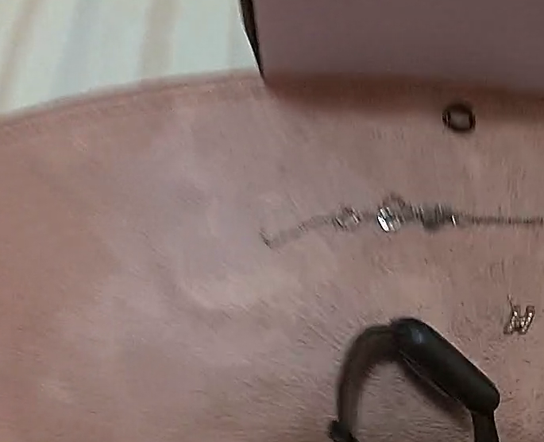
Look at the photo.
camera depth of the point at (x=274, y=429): 0.143 m.
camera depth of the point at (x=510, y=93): 0.180 m.
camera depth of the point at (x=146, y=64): 0.199 m.
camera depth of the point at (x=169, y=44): 0.202 m.
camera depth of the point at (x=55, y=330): 0.162 m.
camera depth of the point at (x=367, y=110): 0.180 m.
